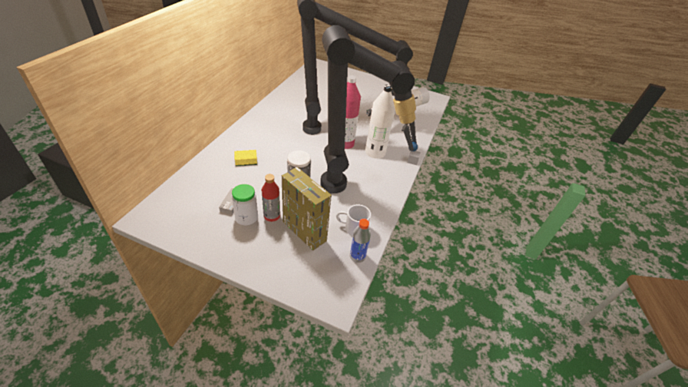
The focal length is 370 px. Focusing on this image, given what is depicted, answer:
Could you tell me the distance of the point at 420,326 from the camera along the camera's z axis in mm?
2016

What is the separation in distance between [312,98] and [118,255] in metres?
1.52

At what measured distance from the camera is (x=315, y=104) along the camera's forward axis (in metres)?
1.55

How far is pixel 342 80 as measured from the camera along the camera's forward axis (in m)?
1.10

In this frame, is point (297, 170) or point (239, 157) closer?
point (297, 170)

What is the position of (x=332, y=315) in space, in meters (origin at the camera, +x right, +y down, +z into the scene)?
(-0.034, 0.346, 1.052)

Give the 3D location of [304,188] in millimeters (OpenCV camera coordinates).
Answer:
(-116, -15, 1095)

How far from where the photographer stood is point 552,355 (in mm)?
1973

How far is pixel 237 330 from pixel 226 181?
91.2cm

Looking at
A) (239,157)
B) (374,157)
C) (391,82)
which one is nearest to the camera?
(391,82)

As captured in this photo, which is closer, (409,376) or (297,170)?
(297,170)

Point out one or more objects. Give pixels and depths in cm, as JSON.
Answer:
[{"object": "sponge", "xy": [246, 157], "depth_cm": 144.5}, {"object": "mug", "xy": [355, 214], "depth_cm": 129.3}, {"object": "bottle", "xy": [380, 124], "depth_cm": 145.6}, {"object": "jar", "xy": [244, 204], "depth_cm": 117.7}]

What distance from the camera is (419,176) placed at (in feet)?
9.52

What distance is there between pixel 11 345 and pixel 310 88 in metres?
1.85

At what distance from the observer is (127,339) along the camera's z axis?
5.990ft

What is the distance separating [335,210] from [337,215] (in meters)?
0.09

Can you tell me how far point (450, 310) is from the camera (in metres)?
2.10

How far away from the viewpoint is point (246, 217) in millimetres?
1222
